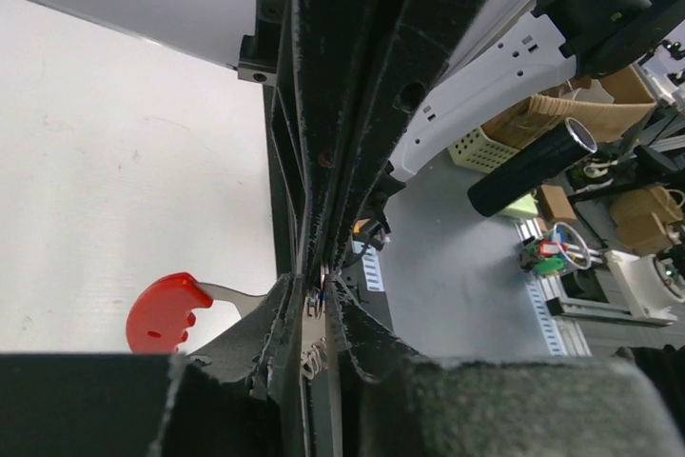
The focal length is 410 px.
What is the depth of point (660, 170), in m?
2.770
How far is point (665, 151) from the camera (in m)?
2.824
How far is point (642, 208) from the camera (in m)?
3.238
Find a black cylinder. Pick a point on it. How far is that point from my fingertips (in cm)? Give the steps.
Where the fingertips would meet: at (312, 283), depth ~ 14.9 cm
Black cylinder: at (565, 145), depth ~ 64.7 cm
Ahead = object depth - fingertip depth = 64.7 - 14.9 = 49.8 cm
Right of the fingertips ~ 39.4 cm
Down from the fingertips ~ -15.6 cm
Straight-line distance = sqrt(ahead**2 + right**2 + down**2) = sqrt(49.8**2 + 39.4**2 + (-15.6)**2) = 65.4 cm
